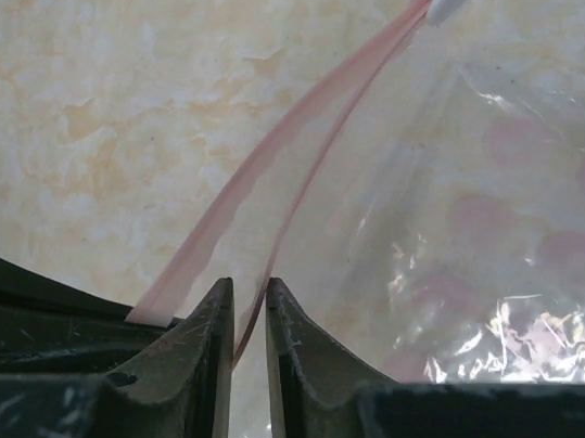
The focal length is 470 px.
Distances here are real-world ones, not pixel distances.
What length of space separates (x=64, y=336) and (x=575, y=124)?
0.221 meters

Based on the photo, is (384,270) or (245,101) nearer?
(384,270)

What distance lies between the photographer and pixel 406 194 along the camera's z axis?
240 millimetres

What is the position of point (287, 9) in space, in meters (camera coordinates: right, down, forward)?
(-0.003, -0.121, 0.272)

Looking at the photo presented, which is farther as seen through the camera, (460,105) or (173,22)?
(173,22)

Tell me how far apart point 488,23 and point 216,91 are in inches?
6.00

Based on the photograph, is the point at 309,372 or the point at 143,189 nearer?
the point at 309,372

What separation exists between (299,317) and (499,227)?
14.8cm

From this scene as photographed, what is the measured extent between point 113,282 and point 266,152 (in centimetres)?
13.9

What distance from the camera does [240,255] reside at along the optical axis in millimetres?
272

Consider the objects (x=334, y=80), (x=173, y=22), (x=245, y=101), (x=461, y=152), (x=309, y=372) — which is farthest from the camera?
(x=173, y=22)

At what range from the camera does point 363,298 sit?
245 millimetres

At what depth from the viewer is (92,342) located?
12.8cm

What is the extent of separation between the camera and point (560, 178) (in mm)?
215

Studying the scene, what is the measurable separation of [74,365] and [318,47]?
0.209 m

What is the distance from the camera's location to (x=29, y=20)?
358 millimetres

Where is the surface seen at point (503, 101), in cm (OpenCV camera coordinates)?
(9.8, -5.5, 22.6)

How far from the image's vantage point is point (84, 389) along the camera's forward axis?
0.035 m

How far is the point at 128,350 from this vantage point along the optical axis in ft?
0.444

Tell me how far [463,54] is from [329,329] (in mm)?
154

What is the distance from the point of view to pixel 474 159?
0.229 metres

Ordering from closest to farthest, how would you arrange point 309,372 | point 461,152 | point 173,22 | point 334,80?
1. point 309,372
2. point 461,152
3. point 334,80
4. point 173,22

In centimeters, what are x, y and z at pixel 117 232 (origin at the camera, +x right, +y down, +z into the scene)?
(-11.8, 0.9, 31.0)
